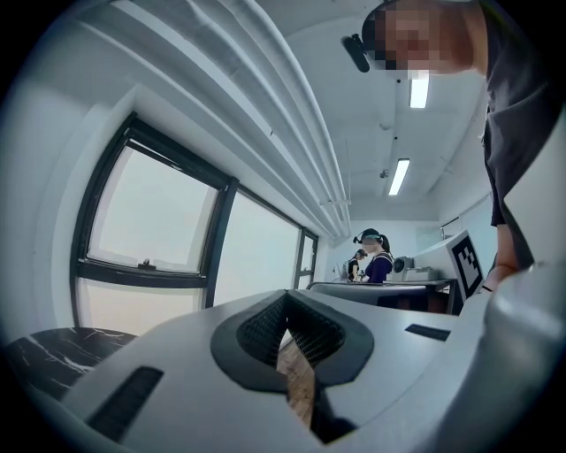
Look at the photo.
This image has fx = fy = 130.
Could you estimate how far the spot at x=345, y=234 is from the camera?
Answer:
By my estimate, the spot at x=345, y=234 is 345.9 centimeters from the camera.
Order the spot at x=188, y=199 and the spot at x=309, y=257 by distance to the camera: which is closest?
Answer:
Between the spot at x=188, y=199 and the spot at x=309, y=257, the one more in the foreground is the spot at x=188, y=199.
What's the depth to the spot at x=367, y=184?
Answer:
The estimated depth of the spot at x=367, y=184 from the camera is 300.0 centimeters.
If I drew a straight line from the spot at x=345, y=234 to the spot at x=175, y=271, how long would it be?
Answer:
The actual distance between the spot at x=345, y=234 and the spot at x=175, y=271 is close to 363.1 centimeters.
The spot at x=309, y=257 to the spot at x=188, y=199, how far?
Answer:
The spot at x=309, y=257 and the spot at x=188, y=199 are 247.2 centimeters apart.
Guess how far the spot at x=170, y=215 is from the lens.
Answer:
The spot at x=170, y=215 has a depth from the camera of 72.5 centimeters.
